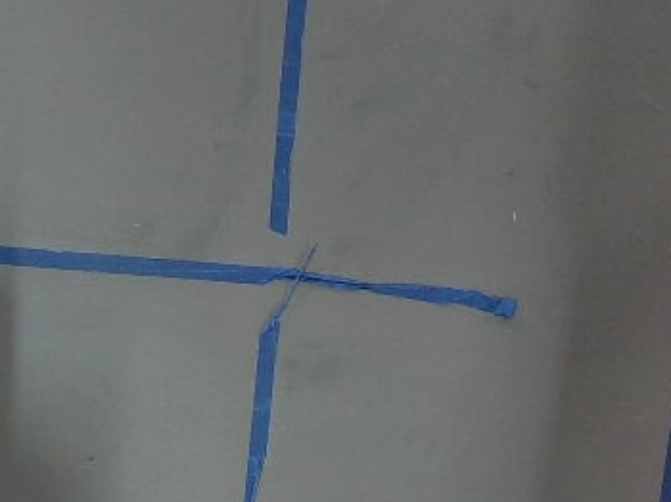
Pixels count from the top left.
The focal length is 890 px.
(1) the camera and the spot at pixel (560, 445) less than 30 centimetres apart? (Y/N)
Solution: N
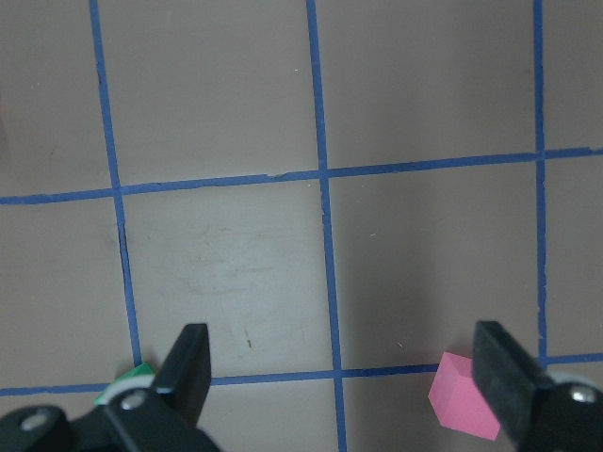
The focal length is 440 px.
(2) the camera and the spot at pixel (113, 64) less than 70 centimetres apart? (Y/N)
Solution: Y
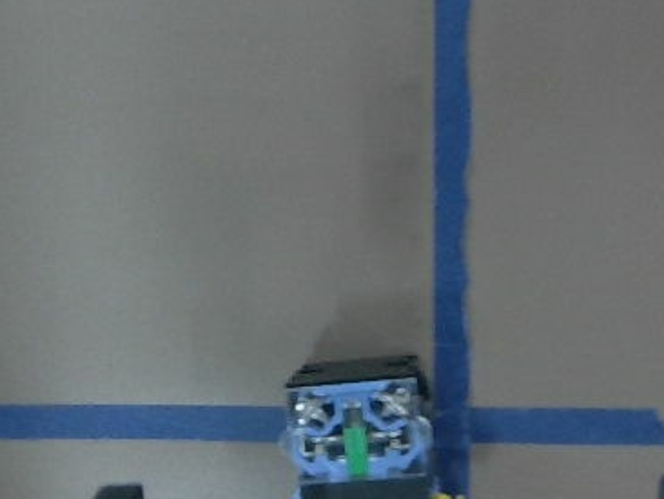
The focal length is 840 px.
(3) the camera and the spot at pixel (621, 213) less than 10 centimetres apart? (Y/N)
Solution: N
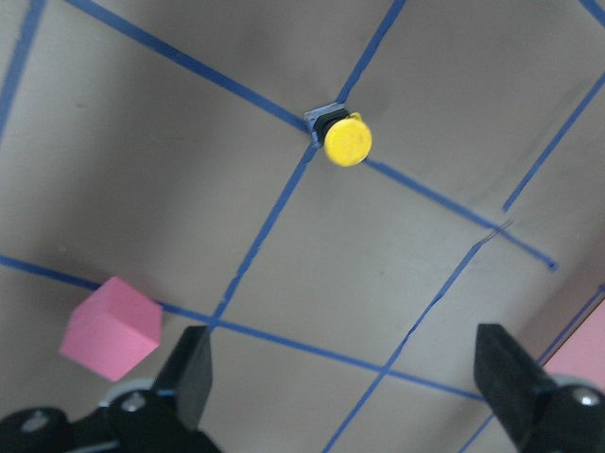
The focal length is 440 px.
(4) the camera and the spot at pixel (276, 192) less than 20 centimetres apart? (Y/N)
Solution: N
